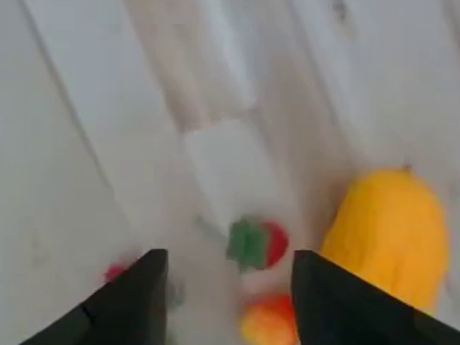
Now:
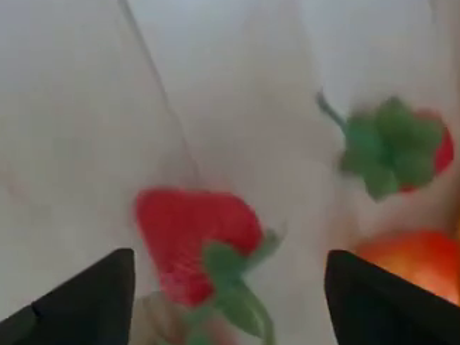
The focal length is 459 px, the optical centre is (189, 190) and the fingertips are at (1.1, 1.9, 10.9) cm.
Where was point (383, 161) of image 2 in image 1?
[245, 250]
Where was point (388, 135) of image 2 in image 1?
[248, 234]
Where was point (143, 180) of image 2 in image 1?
[111, 257]
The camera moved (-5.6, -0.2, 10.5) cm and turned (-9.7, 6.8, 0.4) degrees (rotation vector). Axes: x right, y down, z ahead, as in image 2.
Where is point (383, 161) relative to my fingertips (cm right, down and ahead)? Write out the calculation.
Same point in image 1: (245, 250)
Lens distortion: small
With the camera's turn undone = (245, 250) rotated by (9.7, -6.8, -0.4) degrees = (190, 172)
Parallax in x = 190 − 383 = -193 px
Pixels from centre = 190 − 189 = 1 px
Depth = (focal length × move right − pixels from centre × move ahead) / parallax = (459 × (-5.6) − 1 × 10.5) / (-193) = (-2570.4 − 10.5) / (-193) = -2580.9 / (-193) = 13.4 cm
Right of the camera = (x − centre x) × depth / focal length = (383 − 189) × 13.4 / 459 = 5.7 cm
Down from the camera = (y − centre y) × depth / focal length = (161 − 190) × 13.4 / 459 = -0.8 cm
From the fingertips = (right, down, depth) − fingertips = (5.7, -0.8, 13.4) − (1.1, 1.9, 10.9) = (4.6, -2.7, 2.5) cm
If I closed now, would that point be between the fingertips? no
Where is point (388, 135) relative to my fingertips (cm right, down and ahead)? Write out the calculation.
Same point in image 1: (248, 234)
Lens distortion: small
With the camera's turn undone = (248, 234) rotated by (9.7, -6.8, -0.4) degrees = (193, 156)
Parallax in x = 193 − 388 = -195 px
Pixels from centre = 193 − 189 = 4 px
Depth = (focal length × move right − pixels from centre × move ahead) / parallax = (459 × (-5.6) − 4 × 10.5) / (-195) = (-2570.4 − 42) / (-195) = -2612.4 / (-195) = 13.4 cm
Right of the camera = (x − centre x) × depth / focal length = (388 − 189) × 13.4 / 459 = 5.8 cm
Down from the camera = (y − centre y) × depth / focal length = (135 − 190) × 13.4 / 459 = -1.6 cm
From the fingertips = (right, down, depth) − fingertips = (5.8, -1.6, 13.4) − (1.1, 1.9, 10.9) = (4.7, -3.5, 2.5) cm
If I closed now, would that point be between the fingertips? no
